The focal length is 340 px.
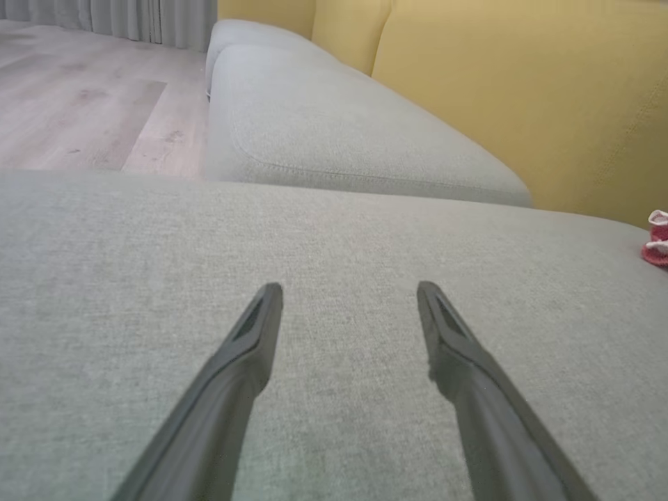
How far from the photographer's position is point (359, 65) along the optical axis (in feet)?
5.099

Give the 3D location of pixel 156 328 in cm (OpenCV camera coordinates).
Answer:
(-7.4, 3.2, 14.2)

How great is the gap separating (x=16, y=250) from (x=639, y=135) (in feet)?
2.556

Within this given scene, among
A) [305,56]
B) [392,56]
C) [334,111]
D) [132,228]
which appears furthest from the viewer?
[392,56]

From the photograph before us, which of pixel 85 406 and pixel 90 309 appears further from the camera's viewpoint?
pixel 90 309

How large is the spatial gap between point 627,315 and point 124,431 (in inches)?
11.70

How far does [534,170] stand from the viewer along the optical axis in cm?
67.7

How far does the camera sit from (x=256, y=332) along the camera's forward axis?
8.5 cm

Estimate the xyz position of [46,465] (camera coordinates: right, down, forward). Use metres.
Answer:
(-0.084, 0.063, 0.095)

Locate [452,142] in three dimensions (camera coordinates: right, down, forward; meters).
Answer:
(0.223, -0.201, 0.636)

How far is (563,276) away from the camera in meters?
0.249

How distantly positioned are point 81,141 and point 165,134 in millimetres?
275

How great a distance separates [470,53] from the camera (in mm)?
879

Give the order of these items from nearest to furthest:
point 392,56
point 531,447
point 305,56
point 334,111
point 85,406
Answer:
point 531,447 → point 85,406 → point 334,111 → point 305,56 → point 392,56

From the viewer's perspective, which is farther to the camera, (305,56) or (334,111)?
(305,56)

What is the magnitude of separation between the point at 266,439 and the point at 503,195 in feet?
1.919

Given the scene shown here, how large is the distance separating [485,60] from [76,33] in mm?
3117

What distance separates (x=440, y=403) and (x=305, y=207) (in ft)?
0.591

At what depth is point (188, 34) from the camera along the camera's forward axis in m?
2.934

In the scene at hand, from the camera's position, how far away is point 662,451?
13.6 centimetres

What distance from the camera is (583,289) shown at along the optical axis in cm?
23.9

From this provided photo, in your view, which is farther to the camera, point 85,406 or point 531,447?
point 85,406

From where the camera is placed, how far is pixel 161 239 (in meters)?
0.193
